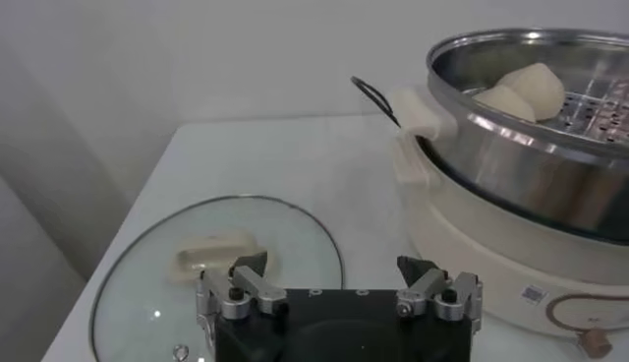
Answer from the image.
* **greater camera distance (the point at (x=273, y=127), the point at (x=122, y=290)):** the point at (x=273, y=127)
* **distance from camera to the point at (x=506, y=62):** 0.393 metres
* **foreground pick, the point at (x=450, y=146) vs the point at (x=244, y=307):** the point at (x=244, y=307)
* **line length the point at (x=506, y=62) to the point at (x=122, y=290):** 0.526 metres
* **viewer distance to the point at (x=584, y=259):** 0.246 metres
